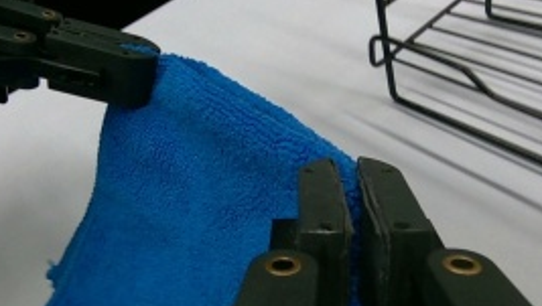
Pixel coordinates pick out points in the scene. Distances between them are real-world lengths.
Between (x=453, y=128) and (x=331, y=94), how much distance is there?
0.086 metres

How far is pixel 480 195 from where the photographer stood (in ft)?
0.686

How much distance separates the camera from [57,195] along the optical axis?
0.305 meters

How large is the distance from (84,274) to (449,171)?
18.1 centimetres

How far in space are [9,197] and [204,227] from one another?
0.223 m

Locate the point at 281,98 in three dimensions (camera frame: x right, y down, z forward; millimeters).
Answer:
(8, -38, 310)

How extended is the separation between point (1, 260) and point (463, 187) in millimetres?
272

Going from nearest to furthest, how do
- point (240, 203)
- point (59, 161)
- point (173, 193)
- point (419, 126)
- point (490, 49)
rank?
1. point (240, 203)
2. point (173, 193)
3. point (419, 126)
4. point (490, 49)
5. point (59, 161)

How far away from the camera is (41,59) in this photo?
0.571 feet

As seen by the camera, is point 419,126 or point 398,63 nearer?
point 419,126

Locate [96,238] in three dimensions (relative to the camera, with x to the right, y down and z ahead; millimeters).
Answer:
(-74, 37, 194)

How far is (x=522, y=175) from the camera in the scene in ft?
0.687

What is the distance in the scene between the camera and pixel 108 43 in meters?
0.182

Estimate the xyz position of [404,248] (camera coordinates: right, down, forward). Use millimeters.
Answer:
(23, 16, 73)

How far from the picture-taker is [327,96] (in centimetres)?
29.8

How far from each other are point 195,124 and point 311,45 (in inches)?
8.05

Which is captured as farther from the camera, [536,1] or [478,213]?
[536,1]

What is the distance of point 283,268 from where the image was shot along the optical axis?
0.070 metres

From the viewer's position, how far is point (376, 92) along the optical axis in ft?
0.936

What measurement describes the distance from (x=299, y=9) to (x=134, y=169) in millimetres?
260

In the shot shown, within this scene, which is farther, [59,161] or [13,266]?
[59,161]

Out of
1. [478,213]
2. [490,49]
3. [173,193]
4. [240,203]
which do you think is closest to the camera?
[240,203]

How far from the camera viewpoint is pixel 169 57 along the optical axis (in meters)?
0.181
